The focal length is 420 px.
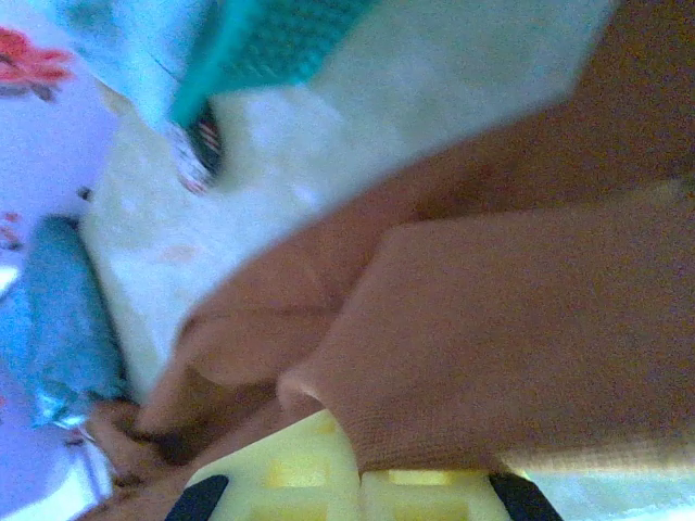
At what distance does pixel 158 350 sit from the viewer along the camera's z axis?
51.6cm

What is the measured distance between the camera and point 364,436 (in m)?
0.074

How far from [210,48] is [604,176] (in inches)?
7.87

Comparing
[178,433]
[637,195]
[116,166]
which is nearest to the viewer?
[637,195]

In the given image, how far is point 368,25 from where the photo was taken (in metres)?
0.272

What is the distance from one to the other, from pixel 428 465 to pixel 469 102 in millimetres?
213

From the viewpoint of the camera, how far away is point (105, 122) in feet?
1.742

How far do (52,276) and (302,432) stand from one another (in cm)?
71.0

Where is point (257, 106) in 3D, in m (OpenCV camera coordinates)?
(-0.077, -0.128, 0.349)

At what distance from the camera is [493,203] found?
21.7cm

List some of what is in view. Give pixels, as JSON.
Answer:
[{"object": "trousers", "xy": [521, 326]}]

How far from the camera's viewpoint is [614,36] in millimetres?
189

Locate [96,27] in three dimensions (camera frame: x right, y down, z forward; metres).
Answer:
(-0.137, -0.126, 0.225)

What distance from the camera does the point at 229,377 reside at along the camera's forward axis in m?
0.353

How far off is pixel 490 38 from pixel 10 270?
788mm

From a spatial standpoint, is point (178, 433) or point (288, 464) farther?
point (178, 433)

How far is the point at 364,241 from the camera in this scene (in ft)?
0.825

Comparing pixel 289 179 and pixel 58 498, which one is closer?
pixel 289 179
